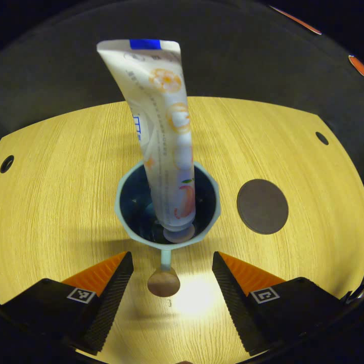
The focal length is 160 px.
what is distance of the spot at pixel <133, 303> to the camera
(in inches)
Roughly 6.3 inches.
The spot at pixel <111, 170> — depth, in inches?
It's roughly 10.0 inches from the lens.
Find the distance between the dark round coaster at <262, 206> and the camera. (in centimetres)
Estimated at 24.5 centimetres.
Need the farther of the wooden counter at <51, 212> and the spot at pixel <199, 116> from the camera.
The spot at pixel <199, 116> sits farther back.
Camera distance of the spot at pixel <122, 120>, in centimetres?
It's 31.2 centimetres away.
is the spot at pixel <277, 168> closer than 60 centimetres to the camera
Yes.
